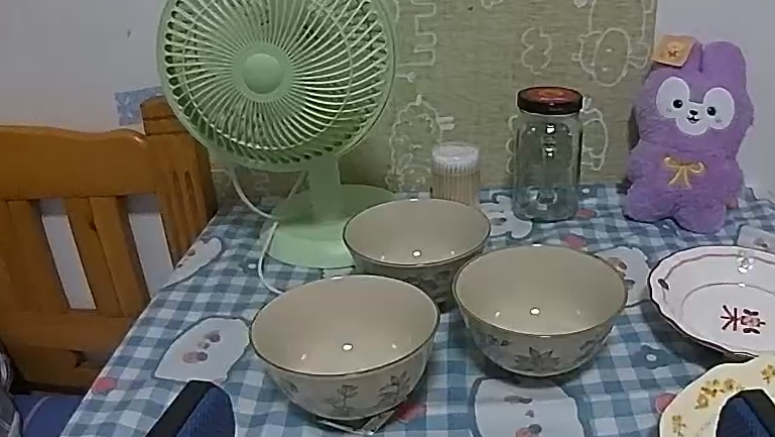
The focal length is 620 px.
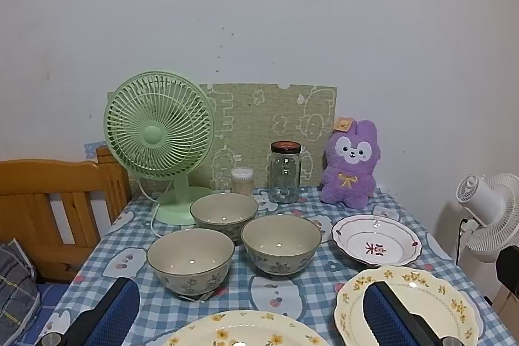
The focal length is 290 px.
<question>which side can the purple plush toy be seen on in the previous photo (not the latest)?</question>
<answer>Right.</answer>
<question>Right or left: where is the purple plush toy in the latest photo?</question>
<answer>Right.</answer>
